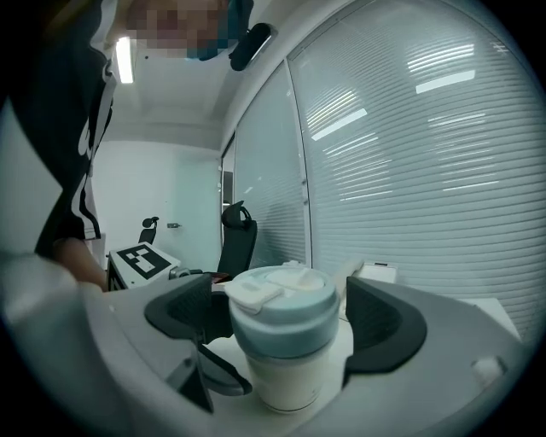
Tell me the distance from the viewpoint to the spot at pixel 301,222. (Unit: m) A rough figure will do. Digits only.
0.61
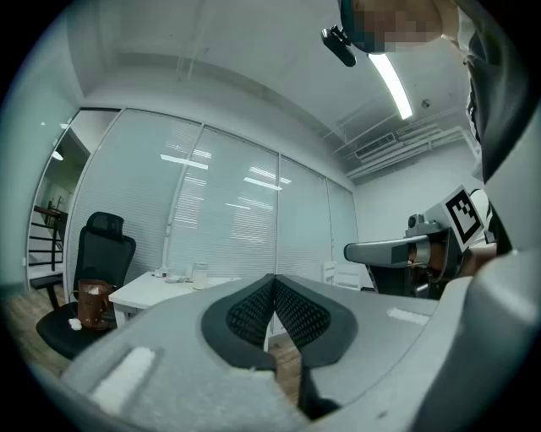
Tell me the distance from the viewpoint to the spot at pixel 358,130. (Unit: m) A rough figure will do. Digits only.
2.13
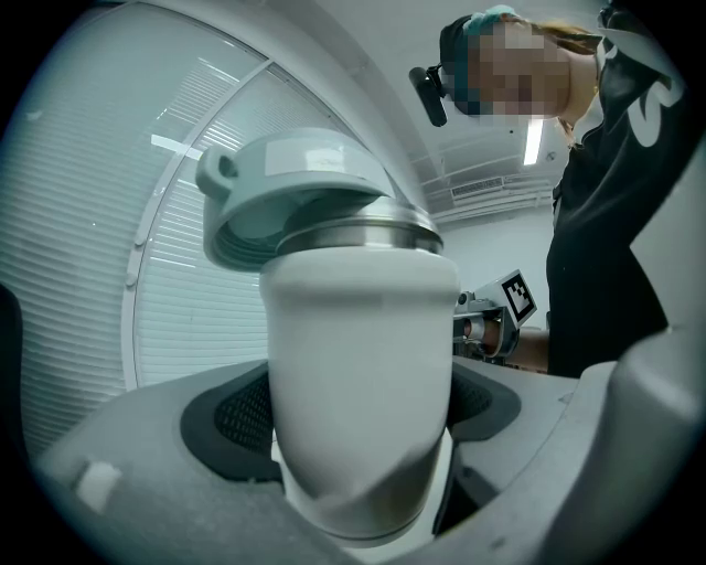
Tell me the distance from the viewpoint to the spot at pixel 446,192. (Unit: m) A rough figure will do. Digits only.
2.77
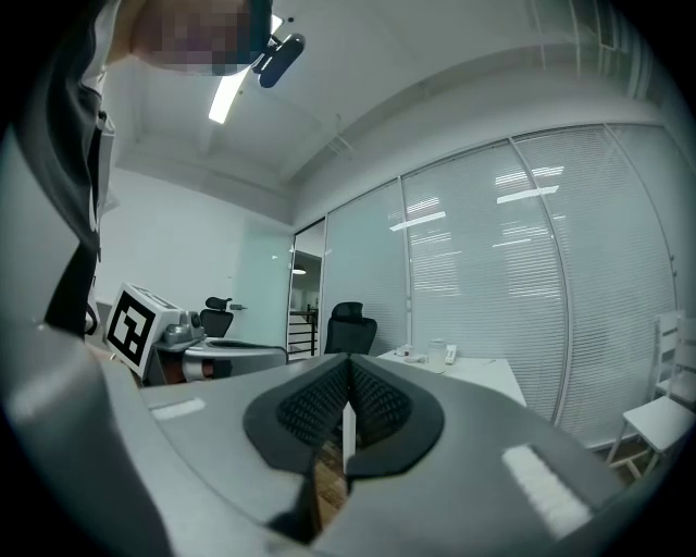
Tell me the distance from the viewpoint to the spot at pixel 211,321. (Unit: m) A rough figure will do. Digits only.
1.37
